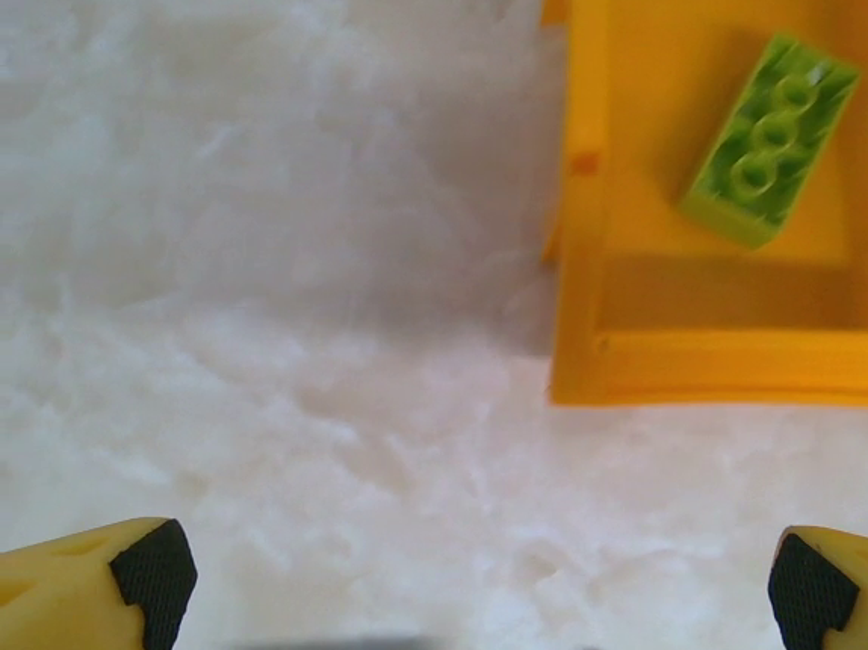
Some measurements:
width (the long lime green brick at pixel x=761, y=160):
32 mm.
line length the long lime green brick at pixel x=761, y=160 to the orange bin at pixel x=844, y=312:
62 mm.
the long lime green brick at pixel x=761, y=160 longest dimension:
67 mm.
